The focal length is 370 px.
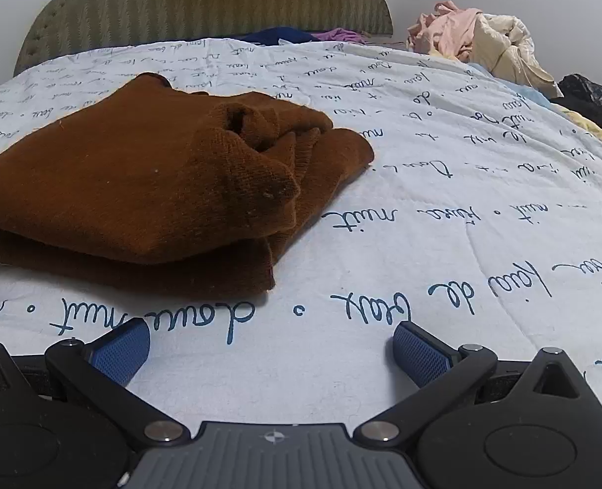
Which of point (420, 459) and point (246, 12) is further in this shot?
point (246, 12)

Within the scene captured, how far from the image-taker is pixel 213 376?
5.03 inches

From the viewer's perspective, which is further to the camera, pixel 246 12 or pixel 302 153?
pixel 246 12

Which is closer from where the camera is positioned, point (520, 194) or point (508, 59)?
point (520, 194)

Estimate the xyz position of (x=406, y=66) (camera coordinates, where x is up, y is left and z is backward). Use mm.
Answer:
(299, -184, -560)

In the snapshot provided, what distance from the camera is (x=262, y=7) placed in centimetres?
140.8

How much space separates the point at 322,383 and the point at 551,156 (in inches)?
13.31

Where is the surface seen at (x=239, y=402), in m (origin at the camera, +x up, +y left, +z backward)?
(-0.056, 0.021, -0.120)

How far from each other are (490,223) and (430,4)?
2270 millimetres

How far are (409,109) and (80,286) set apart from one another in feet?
1.246

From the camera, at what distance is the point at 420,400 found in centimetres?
6.8

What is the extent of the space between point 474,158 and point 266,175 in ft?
0.799

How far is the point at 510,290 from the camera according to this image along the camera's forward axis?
16.8 centimetres

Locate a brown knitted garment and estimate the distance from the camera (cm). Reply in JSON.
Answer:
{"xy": [139, 193], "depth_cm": 16.0}

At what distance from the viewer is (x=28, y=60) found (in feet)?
2.861

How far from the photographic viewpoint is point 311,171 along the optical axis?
0.209 meters

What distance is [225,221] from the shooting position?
0.134m

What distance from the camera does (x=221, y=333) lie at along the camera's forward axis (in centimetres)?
14.4
